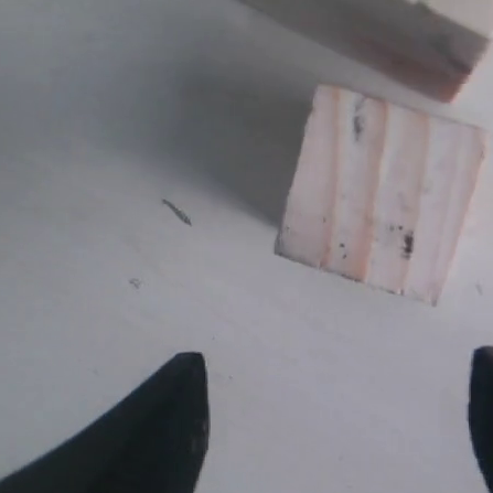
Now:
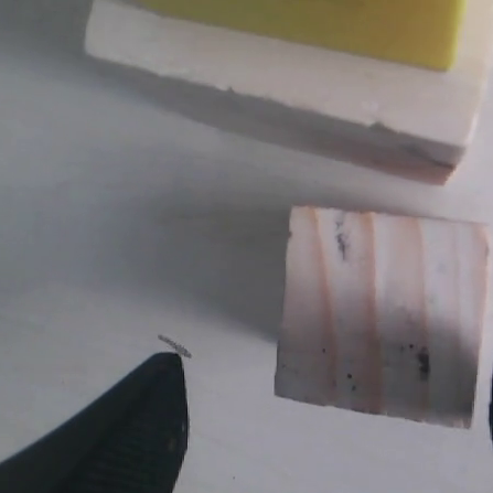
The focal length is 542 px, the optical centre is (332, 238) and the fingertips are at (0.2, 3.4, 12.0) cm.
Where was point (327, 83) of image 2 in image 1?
out of view
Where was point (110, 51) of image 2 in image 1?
out of view
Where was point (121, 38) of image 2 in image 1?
out of view
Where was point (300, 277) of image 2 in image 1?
[315, 149]
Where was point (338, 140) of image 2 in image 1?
[372, 28]
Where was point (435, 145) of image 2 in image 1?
[465, 35]
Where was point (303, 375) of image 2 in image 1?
[303, 239]
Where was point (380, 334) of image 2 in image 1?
[376, 213]
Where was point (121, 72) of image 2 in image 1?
out of view
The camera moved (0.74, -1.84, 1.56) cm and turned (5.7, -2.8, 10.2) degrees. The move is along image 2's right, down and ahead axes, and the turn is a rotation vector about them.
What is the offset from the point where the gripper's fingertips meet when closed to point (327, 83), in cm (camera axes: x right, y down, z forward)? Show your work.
Match in image 1: out of view, so can't triangulate
Depth ≈ 10.4 cm
Right of the camera = (x − centre x) × depth ÷ focal length = (327 − 332) × 10.4 ÷ 542 = -0.1 cm
Down from the camera = (y − centre y) × depth ÷ focal length = (83 − 238) × 10.4 ÷ 542 = -3.0 cm
Offset = (right, down, depth) − fingertips = (-0.1, -3.0, 10.4) − (0.2, 3.4, 12.0) = (-0.3, -6.4, -1.6) cm
Would closing now pinch that exact spot? no
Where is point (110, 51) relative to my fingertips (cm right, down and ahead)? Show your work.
Match in image 1: out of view, so can't triangulate
Depth ≈ 11.1 cm
Right of the camera = (x − centre x) × depth ÷ focal length = (110 − 332) × 11.1 ÷ 542 = -4.5 cm
Down from the camera = (y − centre y) × depth ÷ focal length = (51 − 238) × 11.1 ÷ 542 = -3.8 cm
Offset = (right, down, depth) − fingertips = (-4.5, -3.8, 11.1) − (0.2, 3.4, 12.0) = (-4.7, -7.2, -0.9) cm
Would closing now pinch that exact spot? no
